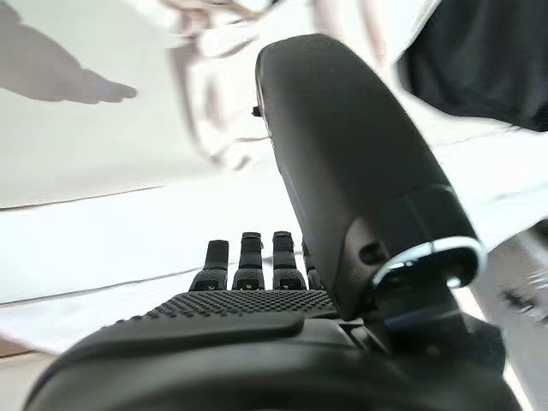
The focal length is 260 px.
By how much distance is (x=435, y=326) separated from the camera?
5.2 centimetres

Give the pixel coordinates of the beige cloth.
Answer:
(223,51)

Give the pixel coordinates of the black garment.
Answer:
[479, 60]
